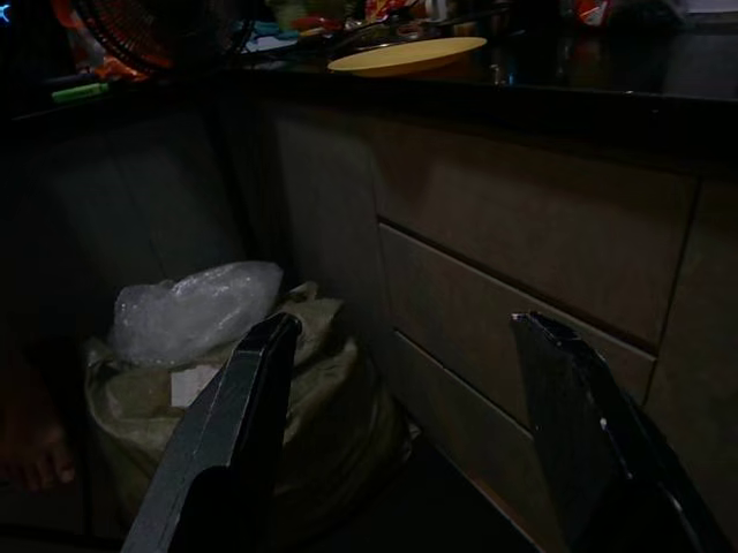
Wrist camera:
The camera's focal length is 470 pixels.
Measured from the camera, the closer of the surface at (392,17) and the surface at (620,281) is the surface at (620,281).
The distance separating the surface at (285,199) and the surface at (620,281) is roughly 85cm.
Measured point to point, the surface at (333,384) and the surface at (392,17) are 72cm apart.
By my estimate, the surface at (285,199) is 114cm from the camera.
